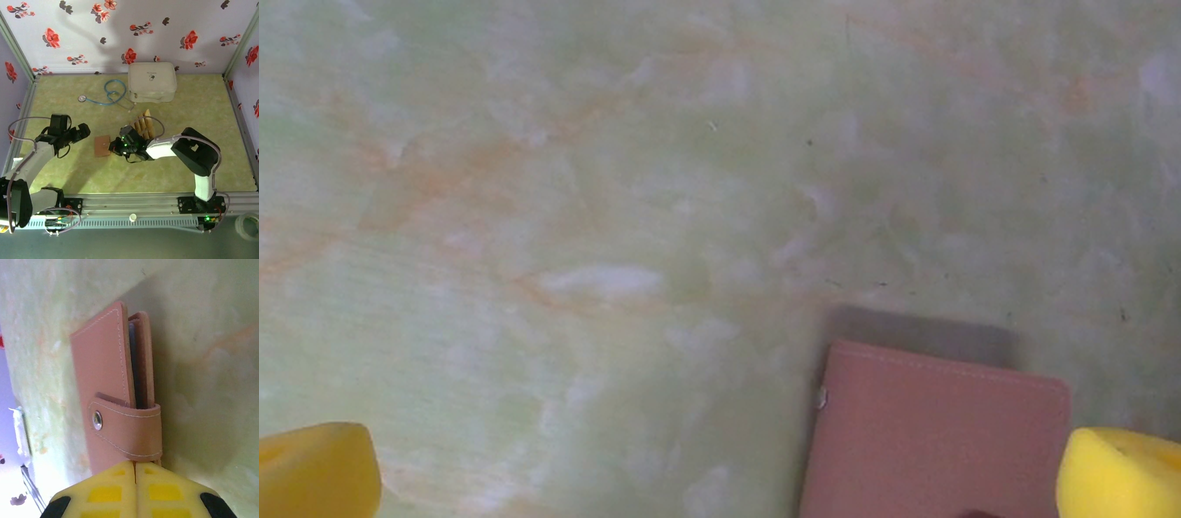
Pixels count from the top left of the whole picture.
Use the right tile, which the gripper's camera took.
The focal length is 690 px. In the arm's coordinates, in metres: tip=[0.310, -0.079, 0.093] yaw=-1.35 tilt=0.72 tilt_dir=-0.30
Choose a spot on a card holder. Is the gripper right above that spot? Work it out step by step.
Card holder: at (927, 485)
Going straight down, the gripper lands at: (587, 352)
Gap right in the picture ≈ 0.090 m
Gap up in the picture ≈ -0.037 m
Picture right, in the arm's axes = (cos(yaw), sin(yaw)) = (cos(-1.35), sin(-1.35)) = (0.219, -0.976)
Picture up, in the arm's axes = (-sin(yaw), cos(yaw)) = (0.976, 0.219)
Move = gap right × picture right + gap up × picture up = 0.090 × (0.219, -0.976) + (-0.037) × (0.976, 0.219) = (-0.016, -0.096) m
Goal = tip + move = (0.310, -0.079) + (-0.016, -0.096) = (0.294, -0.175) m
Length of the move = √((-0.016)² + (-0.096)²) = 0.097 m
Lined up (within 0.02 m)? 0.097 ≥ 0.02, so no
